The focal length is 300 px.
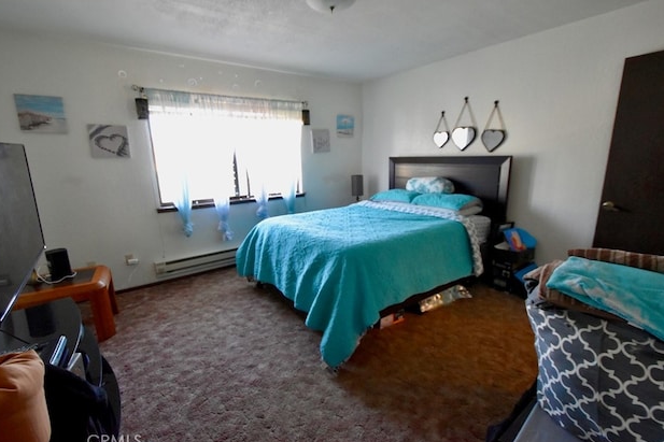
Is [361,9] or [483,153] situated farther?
[483,153]

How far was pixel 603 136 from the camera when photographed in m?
2.39

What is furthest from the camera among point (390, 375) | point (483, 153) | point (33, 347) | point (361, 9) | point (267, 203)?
point (267, 203)

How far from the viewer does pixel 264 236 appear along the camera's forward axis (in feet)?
8.99

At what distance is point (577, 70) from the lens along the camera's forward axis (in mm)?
2471

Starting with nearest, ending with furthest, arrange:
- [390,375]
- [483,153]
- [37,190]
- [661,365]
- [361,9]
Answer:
[661,365] < [390,375] < [361,9] < [37,190] < [483,153]

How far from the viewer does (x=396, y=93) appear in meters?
3.97

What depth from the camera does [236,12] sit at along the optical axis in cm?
214

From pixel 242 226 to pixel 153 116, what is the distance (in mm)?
1488

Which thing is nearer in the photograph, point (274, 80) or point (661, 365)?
point (661, 365)

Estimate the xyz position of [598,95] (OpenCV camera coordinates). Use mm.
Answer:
(2104, -992, 2376)

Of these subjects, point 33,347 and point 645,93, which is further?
point 645,93

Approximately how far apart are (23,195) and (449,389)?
2.43 metres

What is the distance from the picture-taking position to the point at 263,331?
89.8 inches

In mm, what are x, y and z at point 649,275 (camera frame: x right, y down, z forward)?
(965, 167, 917)

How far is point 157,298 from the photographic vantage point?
2.87m

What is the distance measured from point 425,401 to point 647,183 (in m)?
2.24

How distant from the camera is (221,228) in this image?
346 cm

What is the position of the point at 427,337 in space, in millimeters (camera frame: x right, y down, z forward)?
(692, 839, 2169)

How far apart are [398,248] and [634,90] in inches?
80.8

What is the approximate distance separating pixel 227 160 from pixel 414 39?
7.52 feet

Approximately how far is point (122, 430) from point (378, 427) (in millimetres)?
1256

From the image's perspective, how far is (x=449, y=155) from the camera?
3.48 meters
